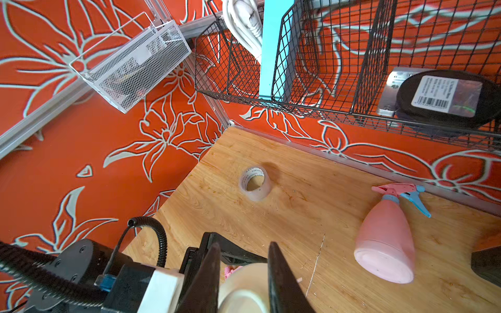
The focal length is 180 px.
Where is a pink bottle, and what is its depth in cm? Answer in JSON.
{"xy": [385, 251], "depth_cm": 28.3}
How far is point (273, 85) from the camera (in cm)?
24.7
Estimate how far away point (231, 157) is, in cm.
69.2
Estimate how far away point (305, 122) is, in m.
0.522
